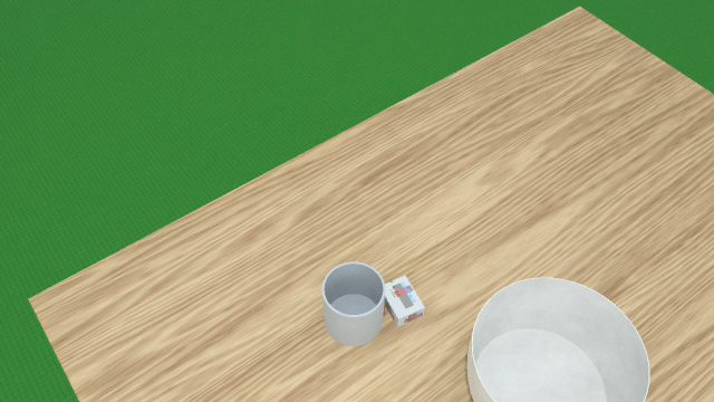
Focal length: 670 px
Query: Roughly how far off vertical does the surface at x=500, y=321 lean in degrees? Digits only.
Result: 13
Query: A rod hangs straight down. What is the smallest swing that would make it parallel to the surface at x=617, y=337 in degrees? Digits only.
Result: 4
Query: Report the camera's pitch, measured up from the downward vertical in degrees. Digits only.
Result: 38
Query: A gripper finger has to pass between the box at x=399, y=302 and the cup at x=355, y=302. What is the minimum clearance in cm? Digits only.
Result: 1.0
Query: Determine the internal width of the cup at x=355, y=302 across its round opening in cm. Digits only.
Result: 9.3
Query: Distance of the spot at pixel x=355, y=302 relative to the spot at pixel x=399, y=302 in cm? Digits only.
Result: 8.0
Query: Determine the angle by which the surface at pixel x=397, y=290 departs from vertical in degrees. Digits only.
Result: 90
